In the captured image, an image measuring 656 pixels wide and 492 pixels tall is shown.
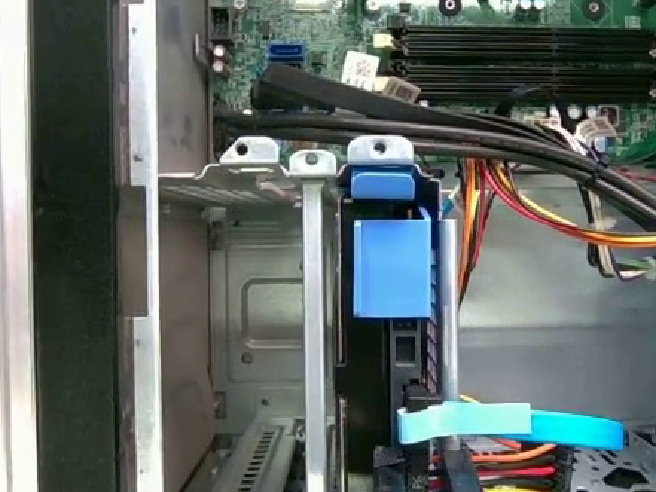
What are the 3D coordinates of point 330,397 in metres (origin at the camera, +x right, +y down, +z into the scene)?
(0.001, 0.041, 0.161)

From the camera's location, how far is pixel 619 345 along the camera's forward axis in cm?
30.8

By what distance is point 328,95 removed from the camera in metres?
0.230

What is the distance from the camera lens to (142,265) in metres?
0.149

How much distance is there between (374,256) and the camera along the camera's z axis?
15.5cm

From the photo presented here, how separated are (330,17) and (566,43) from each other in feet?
0.390

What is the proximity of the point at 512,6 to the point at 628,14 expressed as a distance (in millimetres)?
61

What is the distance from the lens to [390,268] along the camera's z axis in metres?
0.155

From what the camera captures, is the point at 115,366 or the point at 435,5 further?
the point at 435,5

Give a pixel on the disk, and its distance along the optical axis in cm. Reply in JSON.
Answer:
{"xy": [388, 370], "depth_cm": 16.0}

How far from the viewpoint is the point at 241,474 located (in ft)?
0.783

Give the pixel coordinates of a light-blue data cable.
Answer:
[505,427]

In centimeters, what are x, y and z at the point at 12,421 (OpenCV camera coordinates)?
(-16.4, 9.2, 32.3)

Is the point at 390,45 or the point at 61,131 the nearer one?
the point at 61,131

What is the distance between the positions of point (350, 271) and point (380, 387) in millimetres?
33

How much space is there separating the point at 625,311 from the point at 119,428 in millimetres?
268

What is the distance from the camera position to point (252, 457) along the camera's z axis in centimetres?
25.9

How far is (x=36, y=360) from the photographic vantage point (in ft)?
0.467
